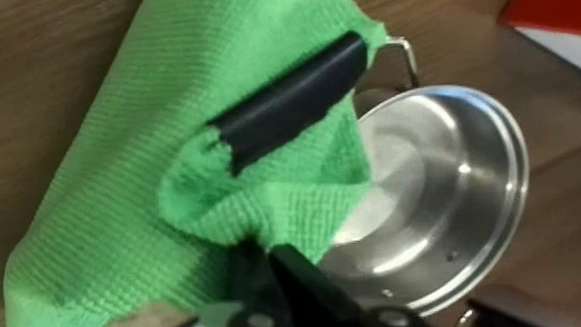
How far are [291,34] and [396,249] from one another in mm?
155

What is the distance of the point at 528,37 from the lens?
321 mm

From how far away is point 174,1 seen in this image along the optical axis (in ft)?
0.669

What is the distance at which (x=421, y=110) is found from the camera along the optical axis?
0.300m

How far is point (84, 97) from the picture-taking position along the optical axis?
9.84 inches

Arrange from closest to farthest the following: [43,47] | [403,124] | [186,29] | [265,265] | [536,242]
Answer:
[265,265] < [186,29] < [43,47] < [403,124] < [536,242]

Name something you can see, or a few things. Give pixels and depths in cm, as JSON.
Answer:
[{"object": "black strip", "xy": [290, 101], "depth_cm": 17.1}, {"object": "steel pot", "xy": [445, 194], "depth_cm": 31.7}, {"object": "cloth", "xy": [140, 183], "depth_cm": 16.9}]

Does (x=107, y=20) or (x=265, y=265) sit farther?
(x=107, y=20)

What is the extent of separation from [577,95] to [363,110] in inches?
4.42

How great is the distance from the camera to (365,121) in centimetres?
29.2

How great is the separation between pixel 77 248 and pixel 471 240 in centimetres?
18.8

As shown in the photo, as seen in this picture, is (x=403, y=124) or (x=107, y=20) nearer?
(x=107, y=20)

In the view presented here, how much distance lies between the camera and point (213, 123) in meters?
0.167

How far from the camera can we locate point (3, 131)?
9.51 inches

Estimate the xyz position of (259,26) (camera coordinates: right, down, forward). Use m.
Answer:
(-0.008, -0.034, 0.181)

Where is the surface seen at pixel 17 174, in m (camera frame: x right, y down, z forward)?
(-0.099, 0.003, 0.248)

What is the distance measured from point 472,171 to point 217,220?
0.578ft

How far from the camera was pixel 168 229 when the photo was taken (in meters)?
0.165
